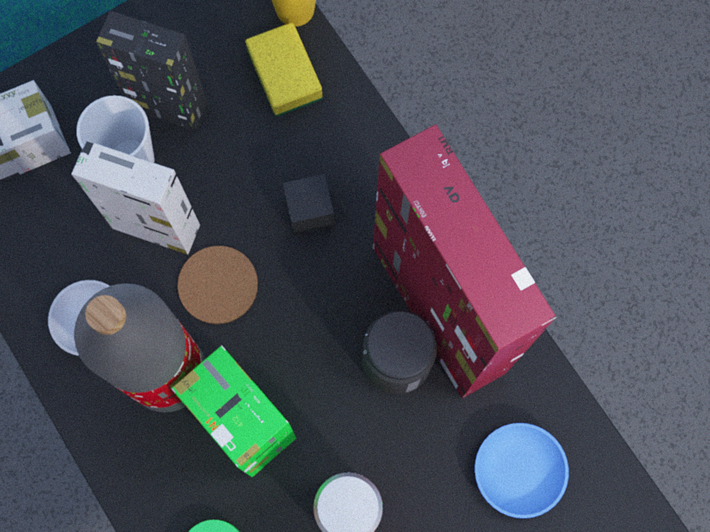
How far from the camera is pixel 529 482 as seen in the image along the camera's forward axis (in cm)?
115.1

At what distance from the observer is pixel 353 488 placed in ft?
3.390

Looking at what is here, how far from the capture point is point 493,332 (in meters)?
0.886

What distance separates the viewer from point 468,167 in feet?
6.825

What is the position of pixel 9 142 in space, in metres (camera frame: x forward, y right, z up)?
(1.173, -0.376, 0.134)

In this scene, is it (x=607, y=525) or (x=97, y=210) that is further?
(x=97, y=210)

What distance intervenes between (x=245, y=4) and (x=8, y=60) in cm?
36.7

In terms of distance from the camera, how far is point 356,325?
3.930ft

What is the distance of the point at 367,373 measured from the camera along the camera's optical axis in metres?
1.156

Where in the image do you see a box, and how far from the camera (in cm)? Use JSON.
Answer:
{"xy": [234, 411], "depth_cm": 101.9}

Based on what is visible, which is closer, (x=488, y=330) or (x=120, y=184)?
(x=488, y=330)

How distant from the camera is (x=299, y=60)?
1245 millimetres

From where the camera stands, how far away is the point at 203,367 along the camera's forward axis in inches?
40.55

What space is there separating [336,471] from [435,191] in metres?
0.383

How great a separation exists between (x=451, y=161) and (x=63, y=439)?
0.542m

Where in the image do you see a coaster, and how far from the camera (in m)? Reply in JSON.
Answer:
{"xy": [217, 284], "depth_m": 1.205}

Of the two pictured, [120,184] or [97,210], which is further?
[97,210]

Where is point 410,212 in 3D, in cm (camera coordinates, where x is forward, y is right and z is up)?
(92.9, 4.8, 4.6)

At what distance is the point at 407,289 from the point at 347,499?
238 mm
